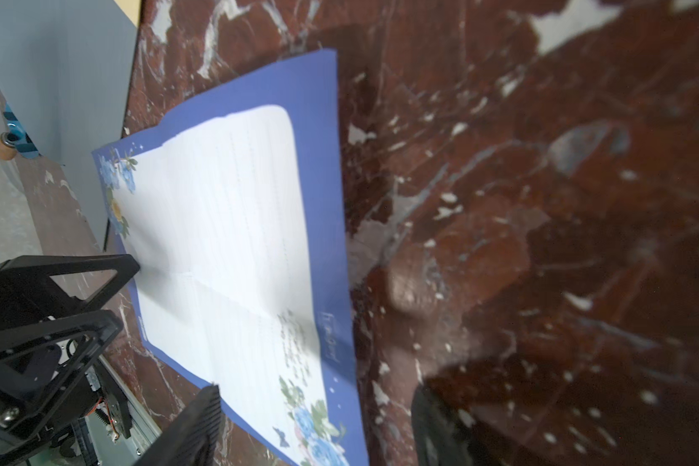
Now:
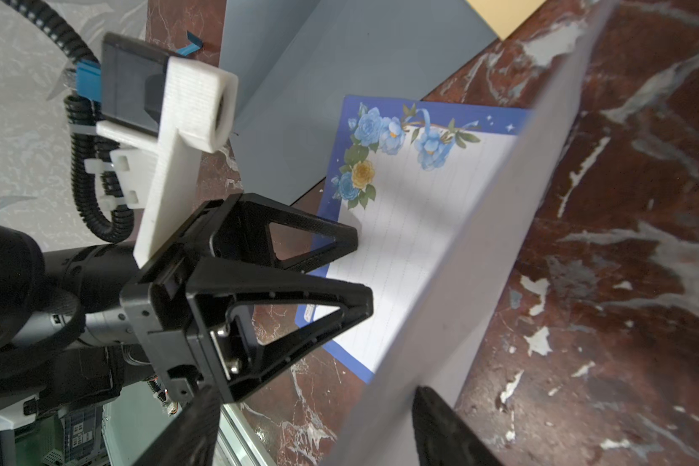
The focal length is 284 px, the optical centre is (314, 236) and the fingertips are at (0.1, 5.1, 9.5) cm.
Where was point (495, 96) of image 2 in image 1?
[155, 78]
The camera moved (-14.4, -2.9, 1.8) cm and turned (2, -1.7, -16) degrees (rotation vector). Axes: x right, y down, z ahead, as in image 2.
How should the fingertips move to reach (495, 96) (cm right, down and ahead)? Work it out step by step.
Match in image 1: (155, 78)
Lens distortion: small
Corrected for the turn = (155, 78) rotated by (-2, 1.7, 16) degrees = (215, 58)
Shift in x = 215 - 495 = -280 px
Pixels from centre = 215 - 314 = -99 px
Depth = (focal length * move right - pixels from centre * move ahead) / shift = (284 * (-14.4) - (-99) * 1.8) / (-280) = (-4089.6 - (-178.2)) / (-280) = -3911.4 / (-280) = 14.0 cm
Right of the camera ≈ 9.0 cm
Down from the camera ≈ -6.5 cm
From the fingertips = (right, down, depth) - fingertips = (9.0, -6.5, 14.0) - (0.1, 5.1, 9.5) = (8.9, -11.6, 4.5) cm
Between the fingers? no
